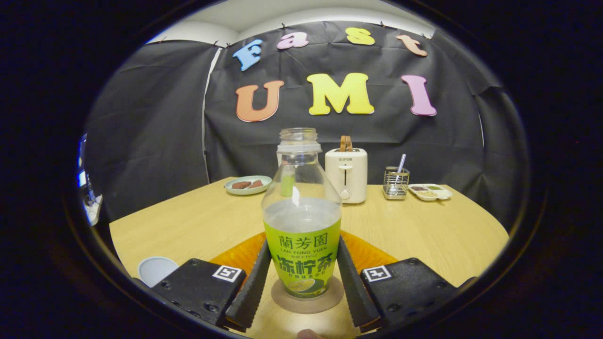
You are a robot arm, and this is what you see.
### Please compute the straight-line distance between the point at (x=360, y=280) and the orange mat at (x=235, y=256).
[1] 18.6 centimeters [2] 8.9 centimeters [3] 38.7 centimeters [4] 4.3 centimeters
2

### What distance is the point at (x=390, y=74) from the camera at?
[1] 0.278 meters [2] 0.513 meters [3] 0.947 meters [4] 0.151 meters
2

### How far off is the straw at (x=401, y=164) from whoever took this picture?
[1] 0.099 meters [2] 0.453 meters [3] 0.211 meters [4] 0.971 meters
2

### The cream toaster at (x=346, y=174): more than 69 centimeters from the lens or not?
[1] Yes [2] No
2

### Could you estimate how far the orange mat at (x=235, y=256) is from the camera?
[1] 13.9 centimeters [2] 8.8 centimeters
2

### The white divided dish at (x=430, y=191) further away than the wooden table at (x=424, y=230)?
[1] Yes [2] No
1

